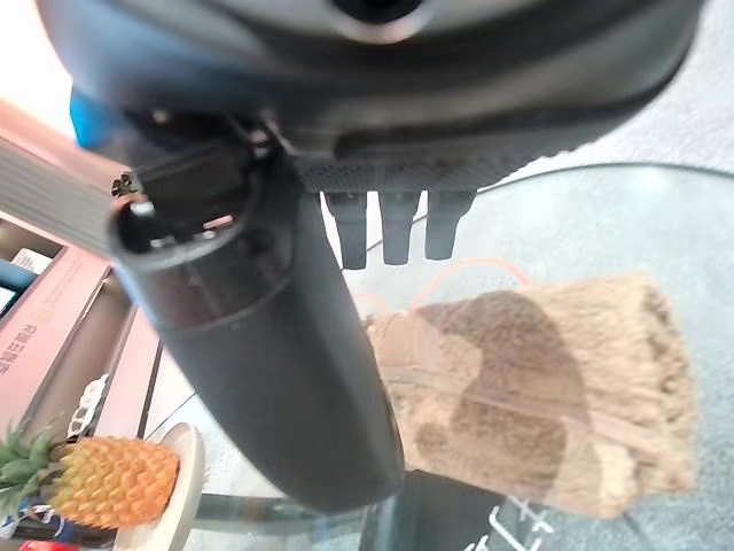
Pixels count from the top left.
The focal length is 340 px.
the point at (442, 198) z-depth (centimetres): 10
viewer distance to the point at (560, 437) (centimetres): 12
foreground pick, the point at (535, 412) vs the point at (656, 47): point at (656, 47)
distance the point at (535, 412) to the point at (656, 47) (centimetres): 12
the point at (593, 441) or the point at (272, 170) in front: point at (272, 170)
the point at (618, 478) depth from viewpoint (centimetres): 11
the point at (272, 170) distance from the point at (560, 437) (centimetres): 13
the point at (618, 478) → the point at (442, 198) length (centimetres): 11
